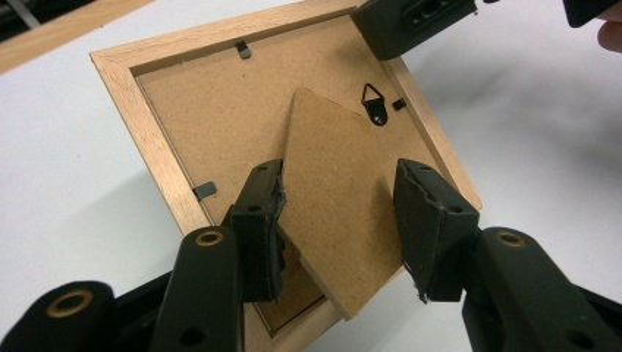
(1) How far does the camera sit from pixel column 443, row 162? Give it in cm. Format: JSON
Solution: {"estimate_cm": 14.0}
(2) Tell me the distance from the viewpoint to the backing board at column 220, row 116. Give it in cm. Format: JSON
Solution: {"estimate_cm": 10.3}
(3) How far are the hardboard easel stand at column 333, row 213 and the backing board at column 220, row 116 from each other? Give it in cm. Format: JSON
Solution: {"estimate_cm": 4.8}
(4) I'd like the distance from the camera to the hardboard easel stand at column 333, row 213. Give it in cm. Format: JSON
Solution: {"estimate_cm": 9.0}
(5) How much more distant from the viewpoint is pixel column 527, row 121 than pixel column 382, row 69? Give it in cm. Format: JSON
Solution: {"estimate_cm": 5.5}
